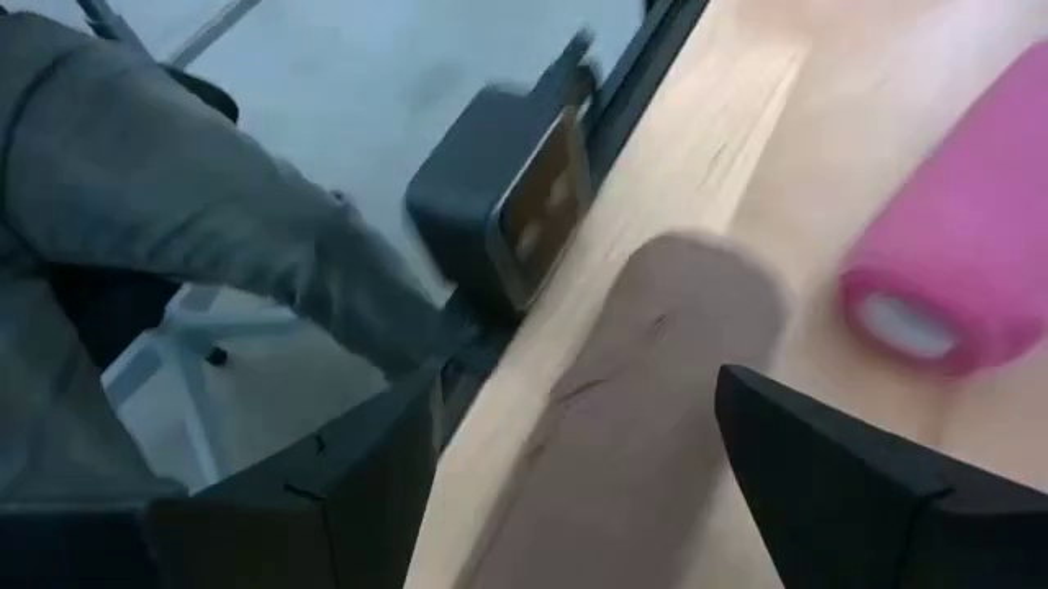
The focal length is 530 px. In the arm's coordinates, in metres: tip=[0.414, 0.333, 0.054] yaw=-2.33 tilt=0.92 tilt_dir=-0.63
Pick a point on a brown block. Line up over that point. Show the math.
Brown block: at (631, 393)
Spot straight below the gripper: (588, 435)
Error right in the picture ≈ 0.012 m
Error up in the picture ≈ 0.010 m
Picture right, in the arm's axes = (cos(yaw), sin(yaw)) = (cos(-2.33), sin(-2.33)) = (-0.688, -0.725)
Picture up, in the arm's axes = (-sin(yaw), cos(yaw)) = (0.725, -0.688)
Move = error right × picture right + error up × picture up = 0.012 × (-0.688, -0.725) + 0.010 × (0.725, -0.688) = (-0.001, -0.016) m
Goal = tip + move = (0.414, 0.333) + (-0.001, -0.016) = (0.413, 0.317) m
Distance to move = √((-0.001)² + (-0.016)²) = 0.016 m
Already lined up (within 0.02 m)? 0.016 < 0.02, so yes
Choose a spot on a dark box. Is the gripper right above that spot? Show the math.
Dark box: at (510, 195)
Spot straight below the gripper: (588, 435)
Error right in the picture ≈ -0.013 m
Error up in the picture ≈ 0.044 m
Picture right, in the arm's axes = (cos(yaw), sin(yaw)) = (cos(-2.33), sin(-2.33)) = (-0.688, -0.725)
Picture up, in the arm's axes = (-sin(yaw), cos(yaw)) = (0.725, -0.688)
Move = error right × picture right + error up × picture up = -0.013 × (-0.688, -0.725) + 0.044 × (0.725, -0.688) = (0.041, -0.021) m
Goal = tip + move = (0.414, 0.333) + (0.041, -0.021) = (0.455, 0.312) m
Distance to move = √(0.041² + (-0.021)²) = 0.046 m
Lined up (within 0.02 m)? 0.046 ≥ 0.02, so no
